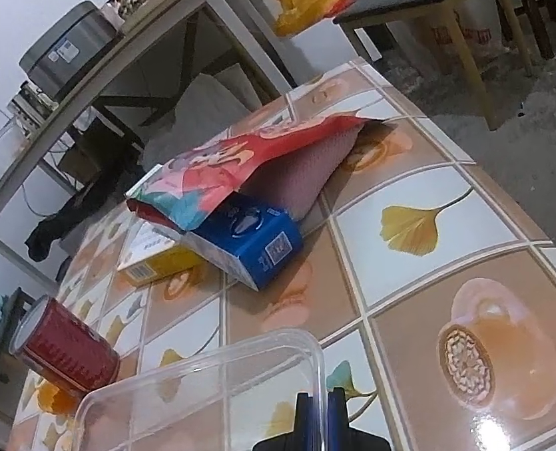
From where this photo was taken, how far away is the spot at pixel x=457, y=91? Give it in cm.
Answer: 124.6 cm
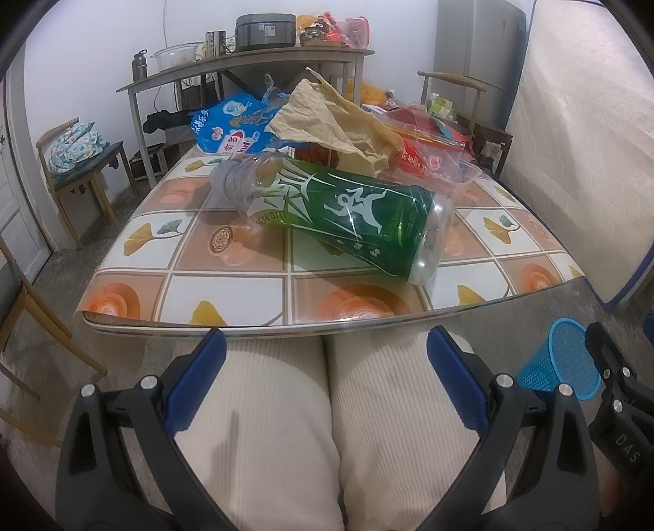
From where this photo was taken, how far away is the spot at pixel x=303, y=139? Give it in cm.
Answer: 19.9 cm
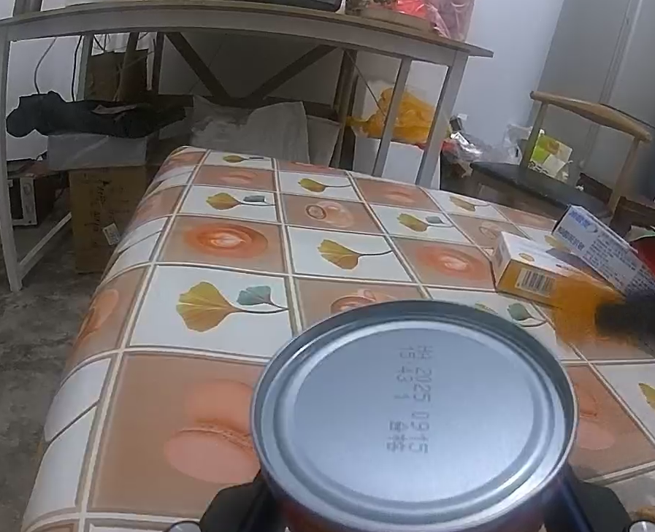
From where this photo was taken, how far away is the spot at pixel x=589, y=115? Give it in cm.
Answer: 126.1 cm
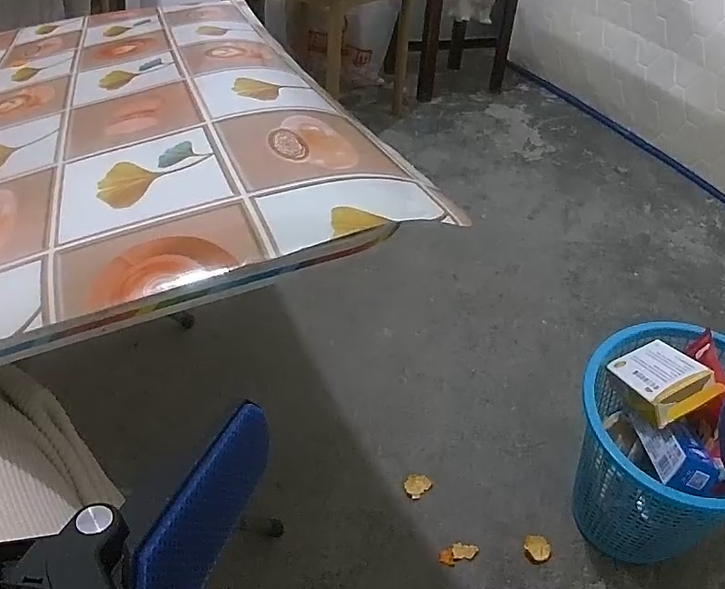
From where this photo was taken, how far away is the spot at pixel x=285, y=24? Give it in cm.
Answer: 150.5 cm
